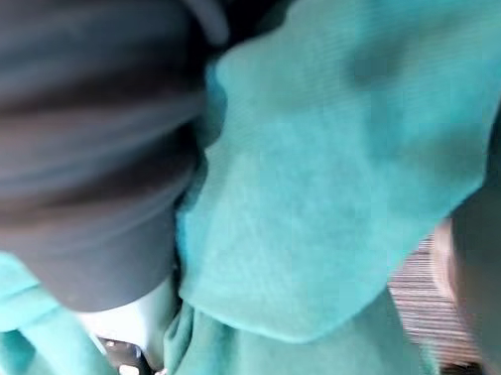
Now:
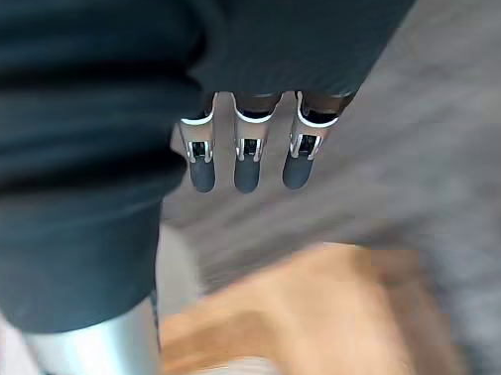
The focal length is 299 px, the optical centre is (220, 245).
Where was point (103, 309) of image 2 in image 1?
on the gripper
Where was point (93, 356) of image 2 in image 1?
moved
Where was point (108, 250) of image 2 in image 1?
on the gripper
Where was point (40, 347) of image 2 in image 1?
on the gripper
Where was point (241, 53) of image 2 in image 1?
on the gripper
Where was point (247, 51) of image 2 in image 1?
on the gripper
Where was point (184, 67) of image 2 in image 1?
on the gripper
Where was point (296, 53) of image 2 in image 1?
on the gripper
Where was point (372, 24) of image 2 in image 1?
on the gripper
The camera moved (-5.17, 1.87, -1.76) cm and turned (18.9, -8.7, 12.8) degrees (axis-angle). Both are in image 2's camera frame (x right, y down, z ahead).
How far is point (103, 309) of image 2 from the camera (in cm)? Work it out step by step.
Match in image 1: it moves with the camera, so can't triangulate
Depth ≈ 7.2 cm
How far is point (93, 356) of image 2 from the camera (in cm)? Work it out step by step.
Match in image 1: it moved, so can't triangulate
Depth ≈ 7.7 cm
